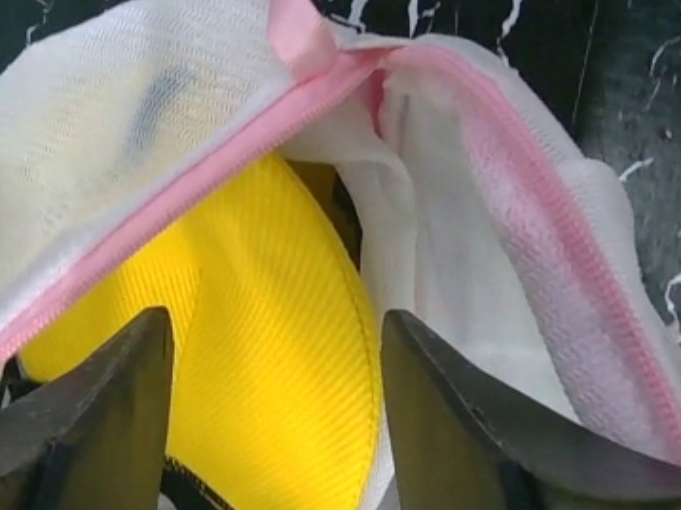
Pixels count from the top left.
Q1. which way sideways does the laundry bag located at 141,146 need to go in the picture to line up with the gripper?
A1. Right.

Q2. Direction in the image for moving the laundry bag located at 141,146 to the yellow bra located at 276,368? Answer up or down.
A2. Down.

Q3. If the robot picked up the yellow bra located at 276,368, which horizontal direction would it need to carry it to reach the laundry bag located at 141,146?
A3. Left.

